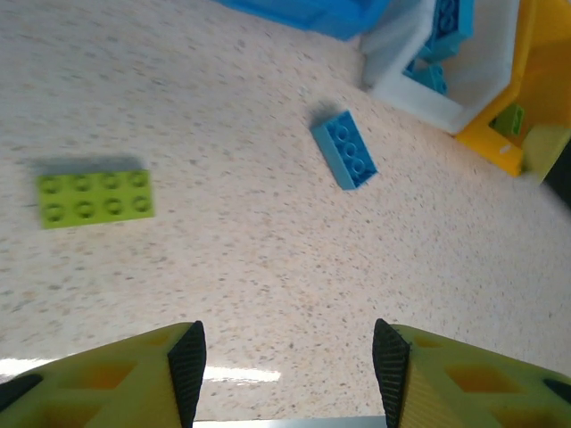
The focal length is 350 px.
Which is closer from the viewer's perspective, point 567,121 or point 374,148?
point 374,148

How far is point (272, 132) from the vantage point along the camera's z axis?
29.1 cm

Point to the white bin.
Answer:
(410, 85)

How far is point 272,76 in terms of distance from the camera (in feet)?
0.954

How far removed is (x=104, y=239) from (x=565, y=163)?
0.936ft

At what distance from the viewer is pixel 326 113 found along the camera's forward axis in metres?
0.317

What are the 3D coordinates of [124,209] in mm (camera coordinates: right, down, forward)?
(-103, -3, 220)

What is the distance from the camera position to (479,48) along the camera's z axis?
0.341m

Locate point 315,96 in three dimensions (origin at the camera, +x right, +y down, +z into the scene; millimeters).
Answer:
(27, -105, 311)

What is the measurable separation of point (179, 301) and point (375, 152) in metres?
0.228

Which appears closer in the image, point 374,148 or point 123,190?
point 123,190

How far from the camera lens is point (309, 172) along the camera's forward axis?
0.308m

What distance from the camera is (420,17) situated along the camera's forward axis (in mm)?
268

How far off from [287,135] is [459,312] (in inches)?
11.77

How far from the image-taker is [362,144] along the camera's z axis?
1.014 feet

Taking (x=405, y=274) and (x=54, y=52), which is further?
(x=405, y=274)

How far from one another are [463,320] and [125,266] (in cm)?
38.1

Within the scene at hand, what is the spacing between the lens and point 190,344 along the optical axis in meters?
0.079

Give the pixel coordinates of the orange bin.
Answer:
[522, 98]
